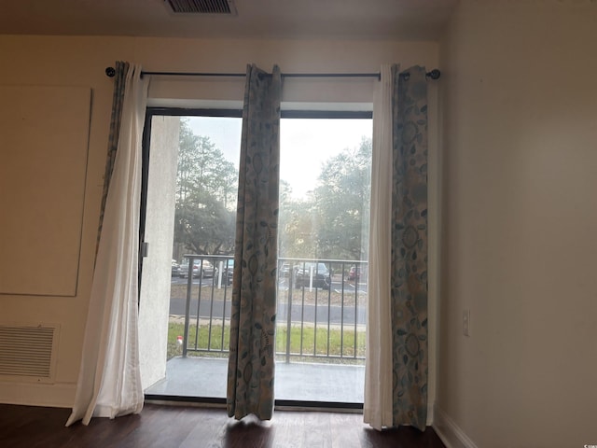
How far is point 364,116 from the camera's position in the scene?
2.43 m

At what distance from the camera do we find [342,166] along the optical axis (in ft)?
7.92

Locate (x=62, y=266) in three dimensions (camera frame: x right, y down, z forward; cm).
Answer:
(-161, 29, 229)

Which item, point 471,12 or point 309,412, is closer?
point 471,12

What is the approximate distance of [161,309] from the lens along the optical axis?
2.52 m

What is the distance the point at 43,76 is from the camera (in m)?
2.44

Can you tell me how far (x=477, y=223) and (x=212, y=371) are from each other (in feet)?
6.61

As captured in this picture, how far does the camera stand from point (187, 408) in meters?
2.23

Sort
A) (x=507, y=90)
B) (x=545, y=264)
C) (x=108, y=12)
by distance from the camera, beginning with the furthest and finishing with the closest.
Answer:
(x=108, y=12) > (x=507, y=90) > (x=545, y=264)

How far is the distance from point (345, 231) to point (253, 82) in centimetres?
118

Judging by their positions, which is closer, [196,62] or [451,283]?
[451,283]

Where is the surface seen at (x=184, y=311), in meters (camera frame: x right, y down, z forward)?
(-0.86, 0.65, 2.53)

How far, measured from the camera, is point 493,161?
1.53m

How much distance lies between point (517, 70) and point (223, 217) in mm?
1898

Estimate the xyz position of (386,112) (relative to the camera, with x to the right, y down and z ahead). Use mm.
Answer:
(561, -710, 2150)

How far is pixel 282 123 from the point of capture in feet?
8.02

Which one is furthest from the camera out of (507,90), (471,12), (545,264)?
(471,12)

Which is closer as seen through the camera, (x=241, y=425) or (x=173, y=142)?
(x=241, y=425)

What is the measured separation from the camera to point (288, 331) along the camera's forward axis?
2.38 meters

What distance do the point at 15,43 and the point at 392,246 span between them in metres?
3.05

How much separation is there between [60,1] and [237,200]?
5.31 feet

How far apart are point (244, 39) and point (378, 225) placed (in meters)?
1.59

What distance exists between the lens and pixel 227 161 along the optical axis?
2.49m
